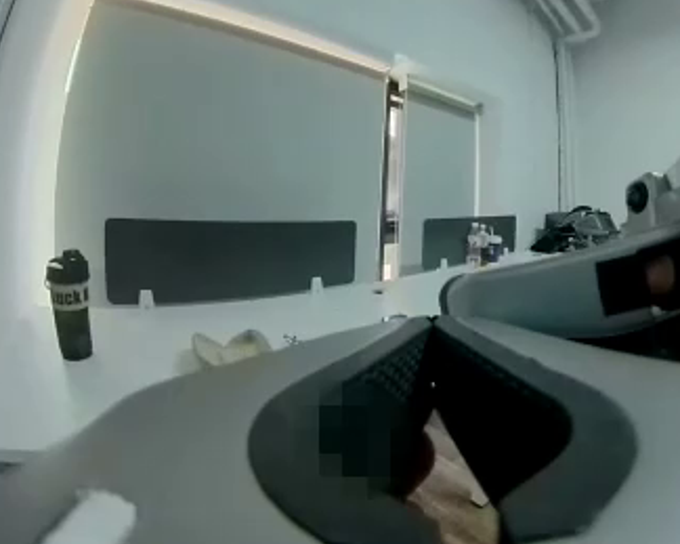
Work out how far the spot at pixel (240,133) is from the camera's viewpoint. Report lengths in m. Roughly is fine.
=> 1.1 metres
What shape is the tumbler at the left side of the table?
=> It is a tall, roughly cylindrical shape that narrows slightly toward the bottom.
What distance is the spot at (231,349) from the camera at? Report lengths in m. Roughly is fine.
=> 0.7 metres
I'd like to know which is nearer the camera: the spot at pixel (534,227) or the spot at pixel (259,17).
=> The spot at pixel (259,17)
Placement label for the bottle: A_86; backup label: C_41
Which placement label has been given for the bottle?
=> The placement label for the bottle is A_86.
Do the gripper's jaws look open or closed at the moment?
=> Partly open, touching near the tips
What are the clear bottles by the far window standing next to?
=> They are on the white tabletop next to a dark divider panel.
